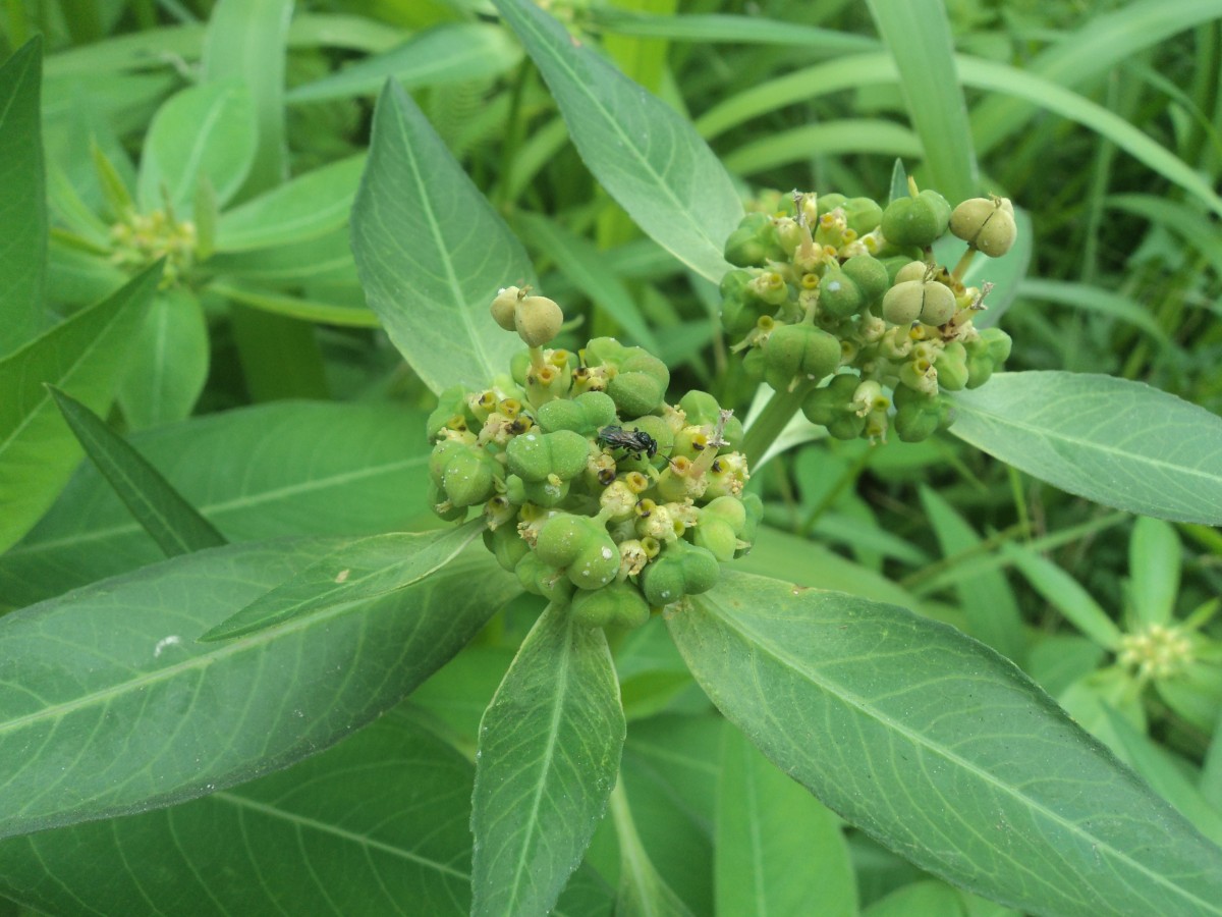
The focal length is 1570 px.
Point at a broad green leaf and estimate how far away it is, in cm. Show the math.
Location: (433, 252)
Edge pixels: (386, 86), (469, 386)
Size in pixels = √((469 − 386)² + (386 − 86)²) = 311 px
True size ≈ 2.6 cm
Distance from the camera = focal length × true size / size in pixels = 1570 × 2.6 / 311 = 13.1 cm
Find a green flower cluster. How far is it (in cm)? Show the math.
Location: (594, 473)
Edge pixels: (452, 387), (719, 563)
Size in pixels = √((719 − 452)² + (563 − 387)²) = 320 px
True size ≈ 2.3 cm
Distance from the camera = focal length × true size / size in pixels = 1570 × 2.3 / 320 = 11.3 cm
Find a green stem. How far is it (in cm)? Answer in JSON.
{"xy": [772, 421], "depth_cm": 12.8}
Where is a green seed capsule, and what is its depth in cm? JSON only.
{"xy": [611, 606], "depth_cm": 10.7}
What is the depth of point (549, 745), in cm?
10.5
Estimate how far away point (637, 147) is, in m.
0.135
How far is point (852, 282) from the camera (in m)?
0.116
